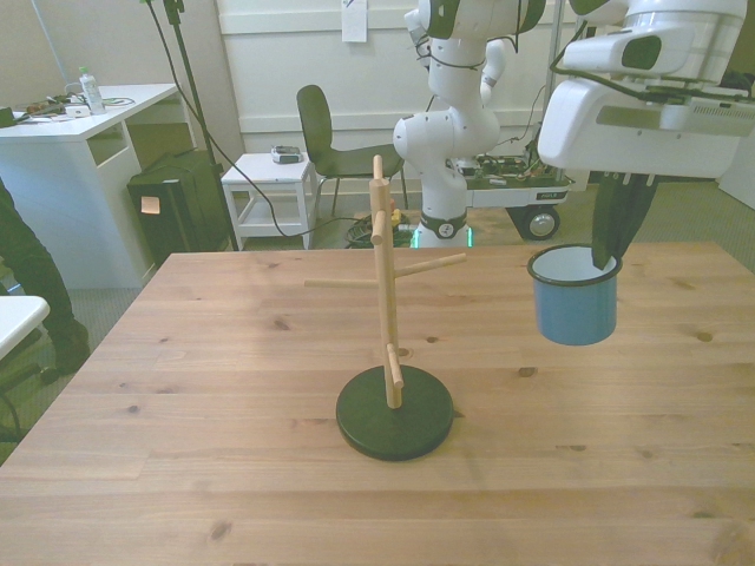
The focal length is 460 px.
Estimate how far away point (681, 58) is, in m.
0.361
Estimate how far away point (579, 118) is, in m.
0.380
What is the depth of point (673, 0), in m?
0.357
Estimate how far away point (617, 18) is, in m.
0.446
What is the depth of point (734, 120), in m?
0.424
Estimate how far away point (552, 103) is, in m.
0.406
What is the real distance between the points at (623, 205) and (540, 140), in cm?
10.8
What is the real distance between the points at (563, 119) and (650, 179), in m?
0.121
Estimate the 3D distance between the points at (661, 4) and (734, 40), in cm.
6.5
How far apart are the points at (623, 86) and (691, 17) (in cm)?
6.5
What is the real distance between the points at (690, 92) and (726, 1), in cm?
6.5
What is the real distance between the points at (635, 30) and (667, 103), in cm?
6.7
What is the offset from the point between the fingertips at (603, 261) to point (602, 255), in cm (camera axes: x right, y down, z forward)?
-0.8, -0.5, -1.4
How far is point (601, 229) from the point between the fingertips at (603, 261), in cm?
3.9
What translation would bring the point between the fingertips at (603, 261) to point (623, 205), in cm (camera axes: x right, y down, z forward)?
0.1, -5.2, -3.8
